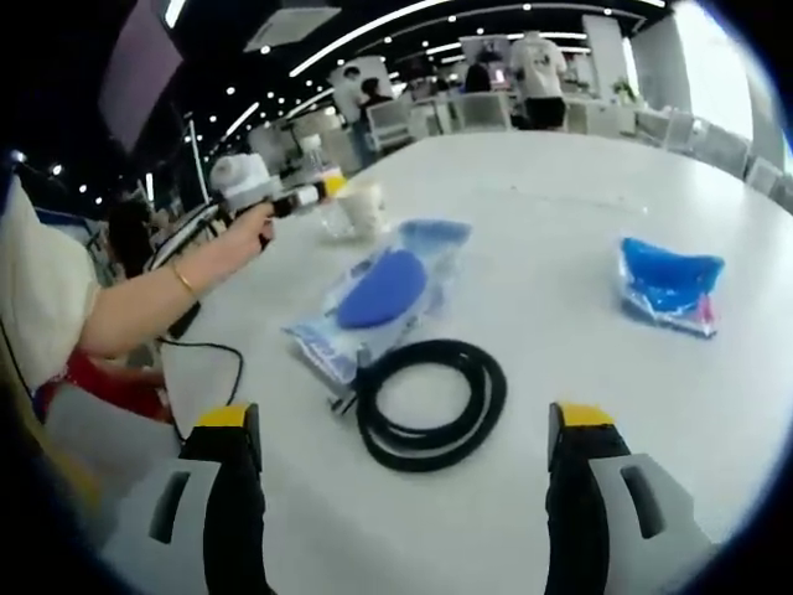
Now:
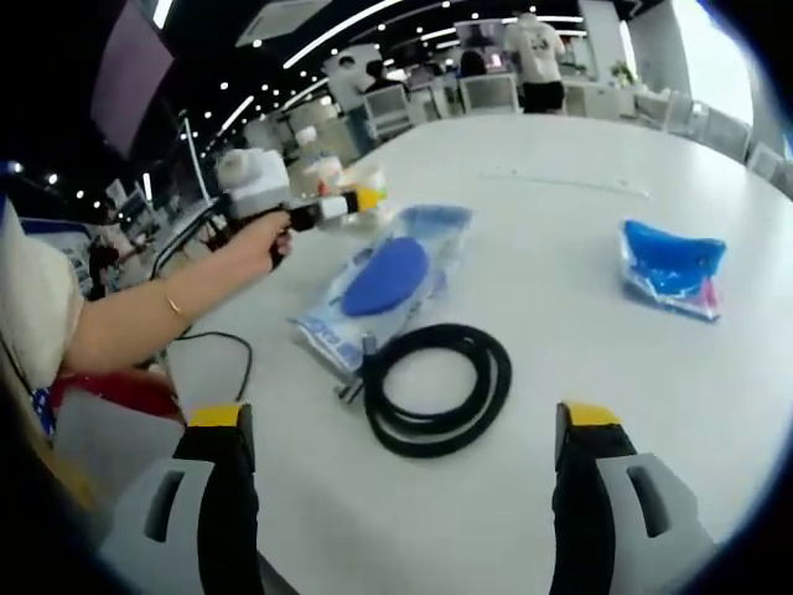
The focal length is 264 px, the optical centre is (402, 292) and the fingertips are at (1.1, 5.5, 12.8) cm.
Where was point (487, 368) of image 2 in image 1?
[482, 384]
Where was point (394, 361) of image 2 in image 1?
[388, 374]
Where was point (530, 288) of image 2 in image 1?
[527, 304]
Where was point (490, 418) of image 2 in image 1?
[483, 434]
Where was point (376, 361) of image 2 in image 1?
[369, 374]
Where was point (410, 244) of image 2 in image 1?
[408, 258]
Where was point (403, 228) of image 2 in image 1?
[401, 242]
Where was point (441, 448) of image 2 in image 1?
[434, 462]
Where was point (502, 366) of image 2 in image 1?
[497, 382]
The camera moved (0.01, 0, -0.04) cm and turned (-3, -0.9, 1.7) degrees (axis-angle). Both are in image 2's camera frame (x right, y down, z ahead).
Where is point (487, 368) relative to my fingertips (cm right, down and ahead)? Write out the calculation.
Match in image 1: (482, 384)
Lens distortion: small
Without the rotation = (482, 384) rotated by (3, 0.9, -1.7) degrees = (488, 367)
Shift in x = 488 - 487 = 1 px, too small to triangulate
Estimated depth ≈ 17.5 cm
Right of the camera ≈ 6.1 cm
Down from the camera ≈ 5.4 cm
From the fingertips = (right, down, depth) - fingertips = (6.1, 5.4, 17.5) - (1.1, 5.5, 12.8) = (5.0, -0.1, 4.7) cm
Between the fingers? no
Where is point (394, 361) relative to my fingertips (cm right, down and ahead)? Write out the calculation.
Match in image 1: (388, 374)
Lens distortion: small
Without the rotation = (388, 374) rotated by (3, 0.9, -1.7) degrees = (395, 359)
Shift in y = 359 - 361 = -2 px, too small to triangulate
Estimated depth ≈ 20.7 cm
Right of the camera = (x - centre x) * depth / focal length = (394 - 402) * 20.7 / 264 = -0.6 cm
Down from the camera = (y - centre y) * depth / focal length = (361 - 292) * 20.7 / 264 = 5.4 cm
From the fingertips = (right, down, depth) - fingertips = (-0.6, 5.4, 20.7) - (1.1, 5.5, 12.8) = (-1.7, -0.1, 7.9) cm
Between the fingers? no
